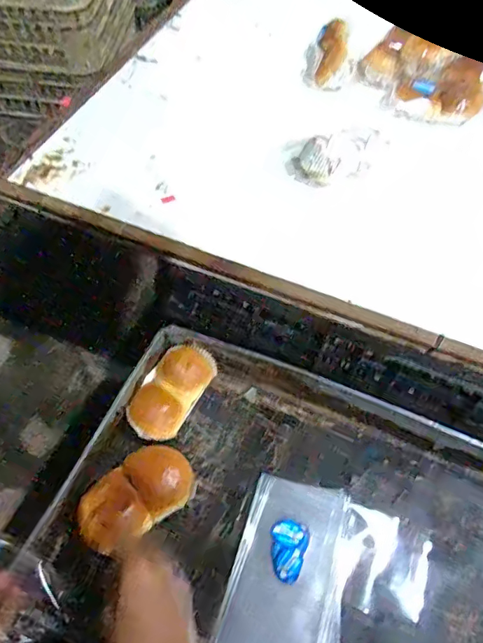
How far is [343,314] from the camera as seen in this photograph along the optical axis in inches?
23.44

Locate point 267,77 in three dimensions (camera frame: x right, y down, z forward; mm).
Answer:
(47, -452, 880)

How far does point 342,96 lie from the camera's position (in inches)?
32.78

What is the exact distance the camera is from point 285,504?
1.955ft

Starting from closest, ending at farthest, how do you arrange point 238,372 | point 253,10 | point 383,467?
point 383,467 < point 238,372 < point 253,10

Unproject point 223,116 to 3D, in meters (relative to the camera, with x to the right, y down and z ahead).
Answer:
(-0.030, -0.351, 0.813)

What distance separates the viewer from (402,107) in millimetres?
808

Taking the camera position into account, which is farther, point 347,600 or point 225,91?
point 225,91

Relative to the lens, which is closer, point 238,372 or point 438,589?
point 438,589

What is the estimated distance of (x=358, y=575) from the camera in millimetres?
561

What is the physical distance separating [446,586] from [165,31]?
3.324ft

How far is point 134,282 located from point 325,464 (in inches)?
13.80

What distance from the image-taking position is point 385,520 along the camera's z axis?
59.7cm

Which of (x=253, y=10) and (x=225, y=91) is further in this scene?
(x=253, y=10)

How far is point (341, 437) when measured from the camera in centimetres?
64.9

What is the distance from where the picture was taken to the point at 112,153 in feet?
2.331

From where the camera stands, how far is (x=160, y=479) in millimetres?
586

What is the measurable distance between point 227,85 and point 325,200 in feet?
1.068

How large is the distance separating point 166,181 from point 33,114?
665 mm

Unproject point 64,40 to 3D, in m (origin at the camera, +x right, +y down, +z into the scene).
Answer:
(-0.386, -0.615, 1.040)

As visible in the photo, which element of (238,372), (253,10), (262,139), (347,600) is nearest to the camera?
(347,600)

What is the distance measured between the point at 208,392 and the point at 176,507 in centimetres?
16.4

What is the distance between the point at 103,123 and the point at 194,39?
315 mm
